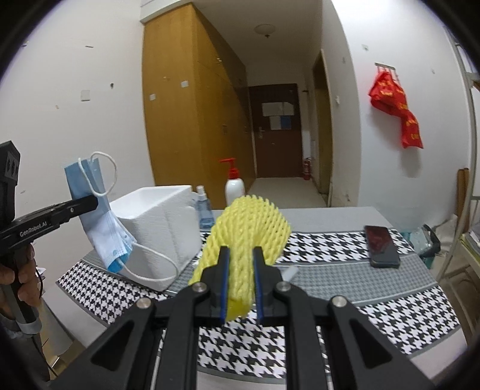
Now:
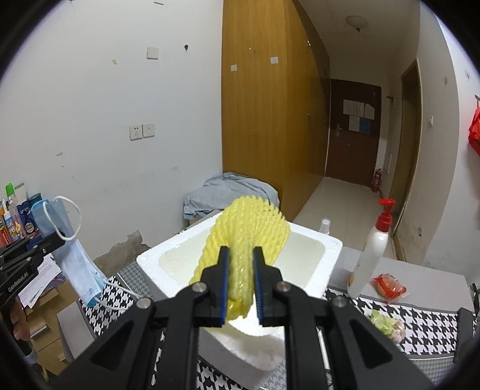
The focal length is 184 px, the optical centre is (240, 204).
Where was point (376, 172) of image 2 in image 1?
[304, 161]
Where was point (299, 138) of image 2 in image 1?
[216, 147]
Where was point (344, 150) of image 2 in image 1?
[269, 149]
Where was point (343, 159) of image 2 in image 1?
[270, 157]
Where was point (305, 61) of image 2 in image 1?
[215, 77]
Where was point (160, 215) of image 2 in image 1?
hidden
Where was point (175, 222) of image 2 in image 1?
hidden
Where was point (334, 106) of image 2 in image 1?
[254, 111]
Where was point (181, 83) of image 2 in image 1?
[110, 118]
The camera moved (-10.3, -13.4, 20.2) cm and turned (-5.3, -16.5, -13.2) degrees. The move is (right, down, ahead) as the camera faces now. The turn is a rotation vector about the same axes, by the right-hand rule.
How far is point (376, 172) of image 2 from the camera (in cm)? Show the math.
Match in image 1: (304, 161)
Lens distortion: too large to triangulate
Depth ≈ 276.5 cm
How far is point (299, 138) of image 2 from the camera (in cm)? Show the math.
Match in image 1: (216, 147)
Lens distortion: too large to triangulate
Depth ≈ 152.8 cm
